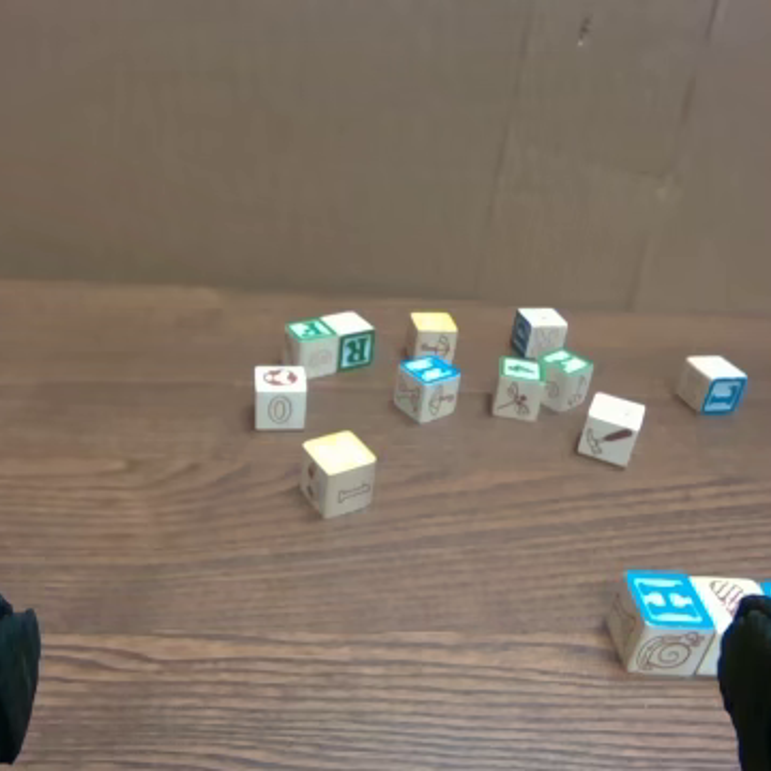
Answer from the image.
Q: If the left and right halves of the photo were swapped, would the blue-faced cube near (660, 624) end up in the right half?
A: no
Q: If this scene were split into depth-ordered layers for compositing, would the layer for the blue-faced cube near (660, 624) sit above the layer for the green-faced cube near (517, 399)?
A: yes
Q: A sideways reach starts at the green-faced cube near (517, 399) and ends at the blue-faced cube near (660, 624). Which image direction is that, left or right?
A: right
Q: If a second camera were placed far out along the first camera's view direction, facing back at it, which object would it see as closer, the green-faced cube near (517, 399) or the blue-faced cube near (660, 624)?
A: the green-faced cube
